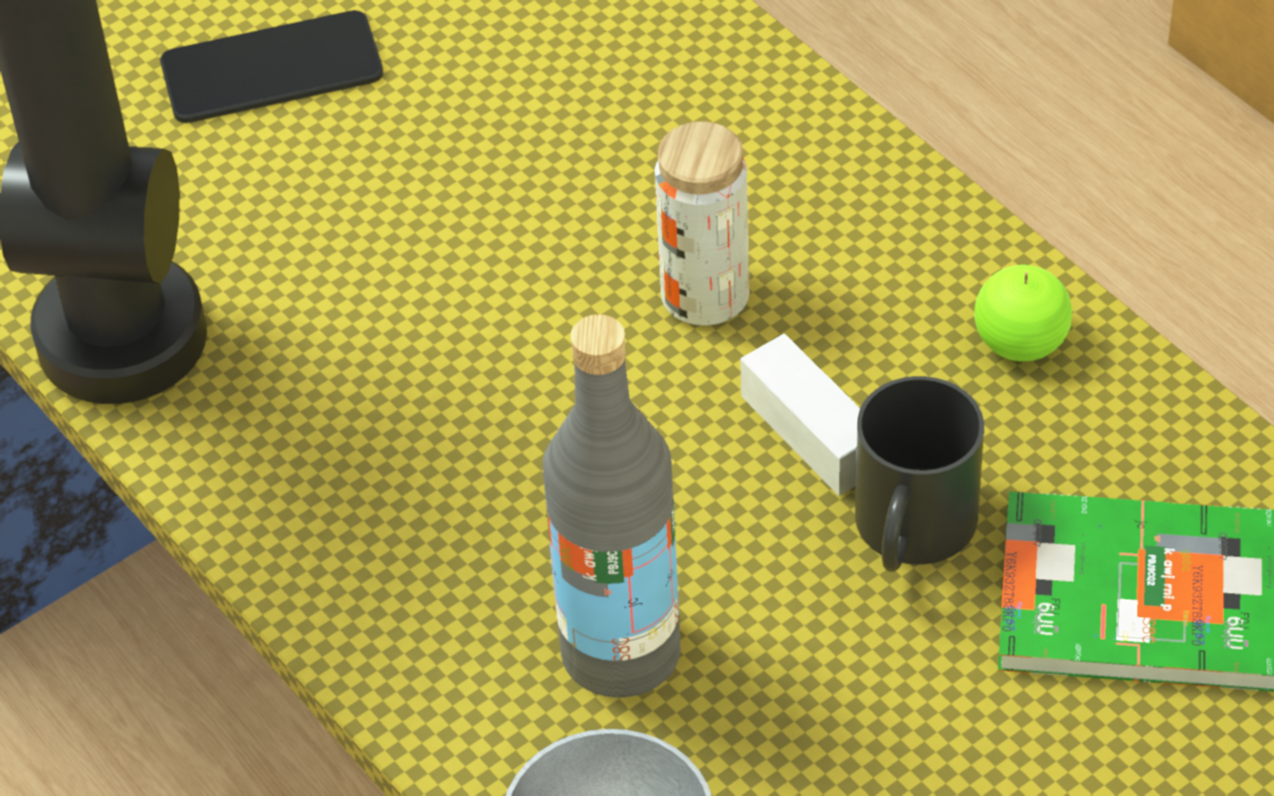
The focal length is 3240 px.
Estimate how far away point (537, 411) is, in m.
2.174
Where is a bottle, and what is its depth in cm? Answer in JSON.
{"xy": [611, 527], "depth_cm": 188.9}
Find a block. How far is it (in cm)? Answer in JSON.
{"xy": [803, 409], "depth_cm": 211.3}
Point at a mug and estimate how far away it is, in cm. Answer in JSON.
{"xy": [912, 498], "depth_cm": 202.8}
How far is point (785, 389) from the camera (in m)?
2.125
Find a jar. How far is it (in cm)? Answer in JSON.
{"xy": [703, 223], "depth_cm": 213.2}
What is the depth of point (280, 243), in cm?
228.2
